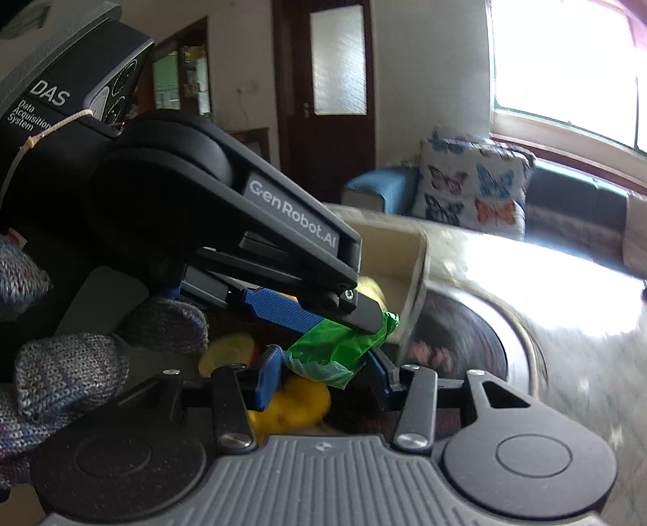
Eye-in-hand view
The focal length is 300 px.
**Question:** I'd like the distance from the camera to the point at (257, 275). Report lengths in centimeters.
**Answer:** It's about 10.9cm away.

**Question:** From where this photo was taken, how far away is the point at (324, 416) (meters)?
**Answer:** The camera is 0.220m from the point at (324, 416).

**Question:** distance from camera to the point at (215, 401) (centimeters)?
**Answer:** About 7.1cm from the camera.

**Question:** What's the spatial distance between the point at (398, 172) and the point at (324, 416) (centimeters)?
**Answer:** 146.8cm or so.

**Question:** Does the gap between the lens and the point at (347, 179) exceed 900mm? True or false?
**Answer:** true

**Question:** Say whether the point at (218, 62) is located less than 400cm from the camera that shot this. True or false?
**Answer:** true

